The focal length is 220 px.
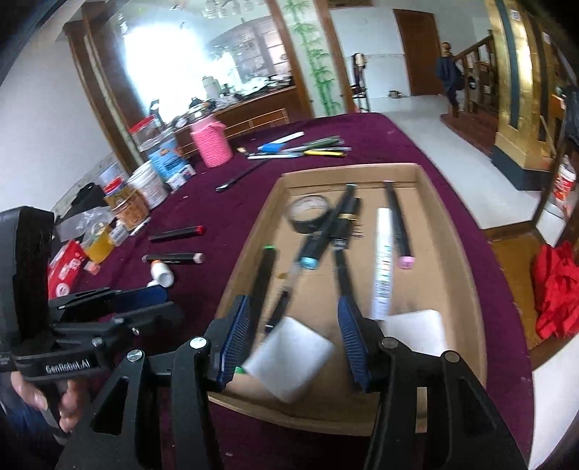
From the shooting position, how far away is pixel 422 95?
3284 mm

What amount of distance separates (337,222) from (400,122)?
3023mm

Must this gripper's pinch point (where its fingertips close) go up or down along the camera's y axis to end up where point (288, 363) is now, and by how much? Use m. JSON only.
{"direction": "down", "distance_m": 0.049}

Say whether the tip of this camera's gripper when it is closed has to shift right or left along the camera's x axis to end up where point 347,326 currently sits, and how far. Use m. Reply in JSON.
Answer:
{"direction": "right", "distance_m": 0.026}

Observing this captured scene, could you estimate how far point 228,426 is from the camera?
13.9 cm

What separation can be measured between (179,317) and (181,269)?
18.8 cm

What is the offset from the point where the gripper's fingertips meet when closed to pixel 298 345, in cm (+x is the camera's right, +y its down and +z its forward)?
(0.4, 3.8, 2.3)

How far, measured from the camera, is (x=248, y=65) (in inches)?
39.72

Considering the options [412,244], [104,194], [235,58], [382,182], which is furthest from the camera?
[104,194]

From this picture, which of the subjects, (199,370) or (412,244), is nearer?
(199,370)

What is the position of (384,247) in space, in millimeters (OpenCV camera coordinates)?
(93, 3, 207)

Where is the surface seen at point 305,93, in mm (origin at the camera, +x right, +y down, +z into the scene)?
(80, -839, 1029)

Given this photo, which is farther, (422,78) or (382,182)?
(422,78)

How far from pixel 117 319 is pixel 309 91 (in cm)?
142.3

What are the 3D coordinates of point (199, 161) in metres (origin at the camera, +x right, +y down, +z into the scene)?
(-0.305, -0.280, 0.667)

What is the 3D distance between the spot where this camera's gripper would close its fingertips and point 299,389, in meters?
0.065

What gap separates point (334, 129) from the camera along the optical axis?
52.6 centimetres

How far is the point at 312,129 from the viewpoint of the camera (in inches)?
22.41

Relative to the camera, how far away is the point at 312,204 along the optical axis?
28.9 centimetres

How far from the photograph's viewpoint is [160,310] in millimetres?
128

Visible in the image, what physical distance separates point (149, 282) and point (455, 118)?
3517 millimetres

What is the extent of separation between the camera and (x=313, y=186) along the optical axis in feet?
1.070

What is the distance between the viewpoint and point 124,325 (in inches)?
4.04

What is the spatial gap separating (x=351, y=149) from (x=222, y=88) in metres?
1.189

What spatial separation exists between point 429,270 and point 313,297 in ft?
0.384

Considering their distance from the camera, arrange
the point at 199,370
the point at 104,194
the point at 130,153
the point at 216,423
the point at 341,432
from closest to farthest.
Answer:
the point at 199,370, the point at 341,432, the point at 216,423, the point at 104,194, the point at 130,153
